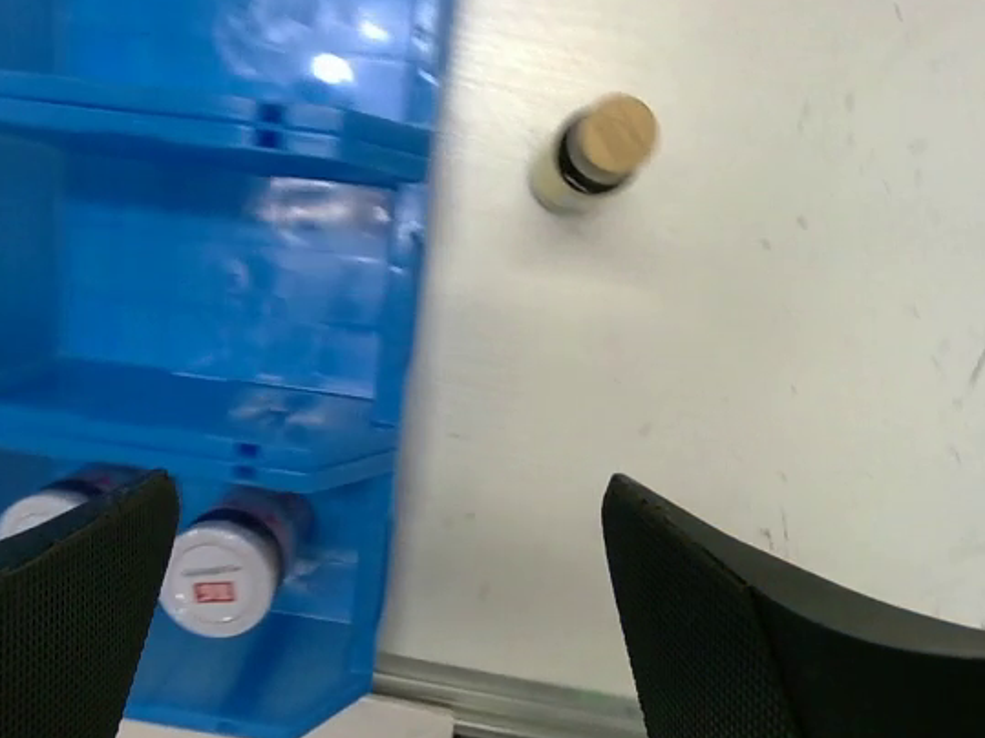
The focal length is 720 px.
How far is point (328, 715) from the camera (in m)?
0.388
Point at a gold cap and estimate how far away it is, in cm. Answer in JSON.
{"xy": [618, 132], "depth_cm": 25.6}
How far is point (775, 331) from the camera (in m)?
0.411
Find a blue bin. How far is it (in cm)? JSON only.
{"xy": [154, 35], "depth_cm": 40.1}
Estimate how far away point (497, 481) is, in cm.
44.4
